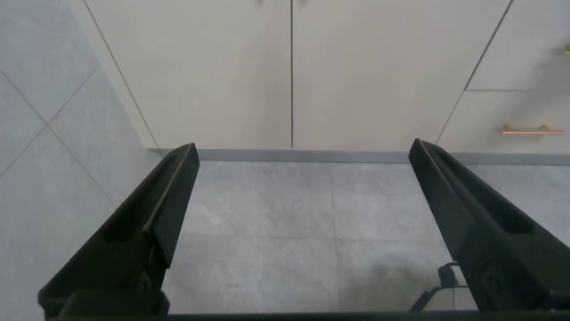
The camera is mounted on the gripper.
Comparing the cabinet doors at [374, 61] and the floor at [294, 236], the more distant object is the floor.
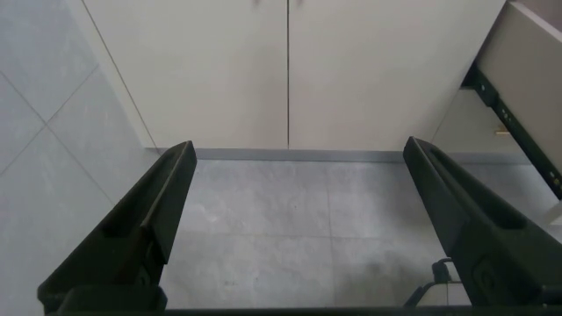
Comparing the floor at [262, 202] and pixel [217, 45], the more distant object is the floor at [262, 202].
